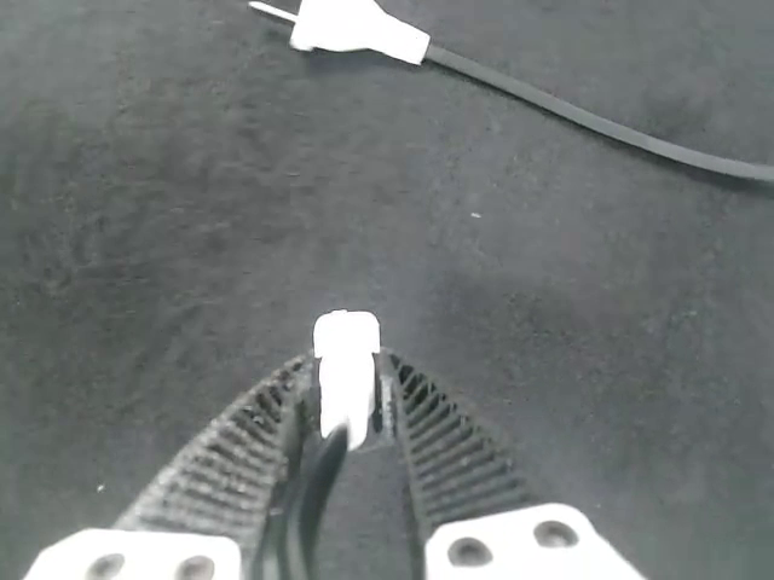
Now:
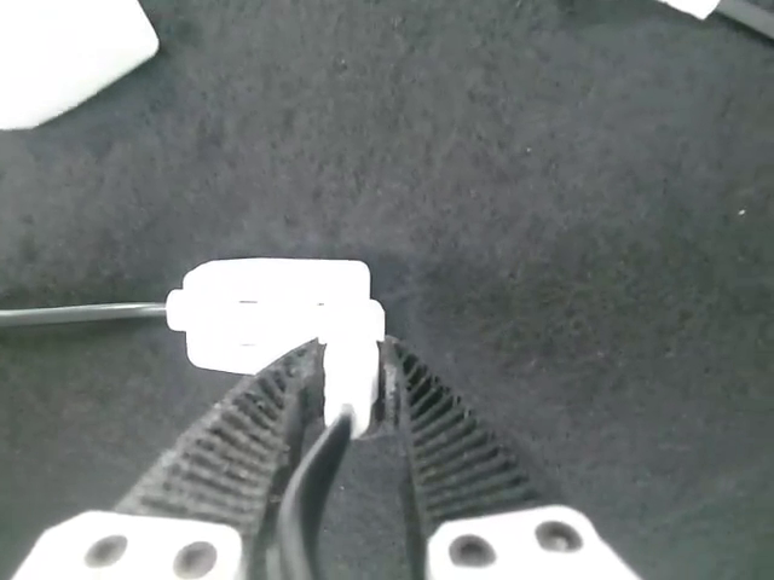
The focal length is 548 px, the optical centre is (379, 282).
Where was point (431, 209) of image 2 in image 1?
[209, 227]
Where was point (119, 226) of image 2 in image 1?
out of view
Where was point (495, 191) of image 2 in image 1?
[264, 209]
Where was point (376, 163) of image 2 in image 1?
[157, 189]
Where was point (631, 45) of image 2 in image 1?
[364, 87]
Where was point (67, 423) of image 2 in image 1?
out of view
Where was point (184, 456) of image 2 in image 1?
on the gripper
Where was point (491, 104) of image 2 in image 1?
[254, 136]
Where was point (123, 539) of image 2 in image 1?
on the gripper
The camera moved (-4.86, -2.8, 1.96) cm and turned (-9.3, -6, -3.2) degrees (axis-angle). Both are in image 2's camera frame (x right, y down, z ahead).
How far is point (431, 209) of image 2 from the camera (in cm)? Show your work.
In image 1: (209, 227)
Lens distortion: small
With the camera's turn undone = (209, 227) rotated by (9.3, 6, 3.2) degrees = (272, 130)
Disparity in x = 272 - 431 = -159 px
Pixels from centre = 272 - 379 = -107 px
Depth = (focal length × move right - pixels from centre × move ahead) / disparity = (548 × (-4.86) - (-107) × 1.96) / (-159) = (-2663.28 - (-209.72)) / (-159) = -2453.56 / (-159) = 15.4 cm
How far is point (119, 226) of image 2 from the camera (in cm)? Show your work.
In image 1: out of view, so can't triangulate
Estimated depth ≈ 16.1 cm
